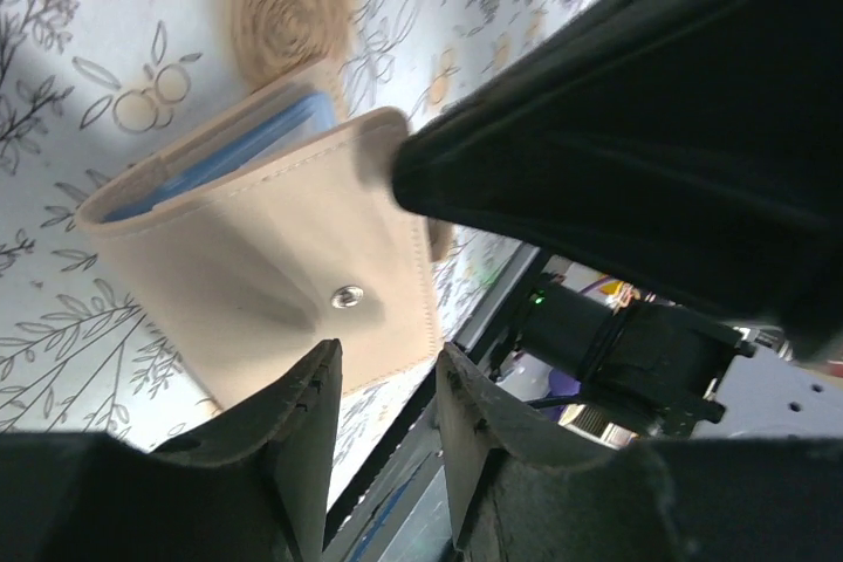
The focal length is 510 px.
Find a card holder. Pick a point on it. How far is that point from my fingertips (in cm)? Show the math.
Where the fingertips would meet: pixel (384, 350), depth ≈ 14.9 cm
Card holder: pixel (274, 262), depth ≈ 12.4 cm
Ahead = object depth − fingertip depth = 12.4 − 14.9 = -2.5 cm
Right of the fingertips ≈ -2.7 cm
Down from the fingertips ≈ -2.5 cm
Distance = √(ahead² + right² + down²) = √((-2.5)² + (-2.7)² + (-2.5)²) = 4.4 cm
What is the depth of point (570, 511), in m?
0.044
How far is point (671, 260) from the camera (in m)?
0.101
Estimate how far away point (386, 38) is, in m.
0.160
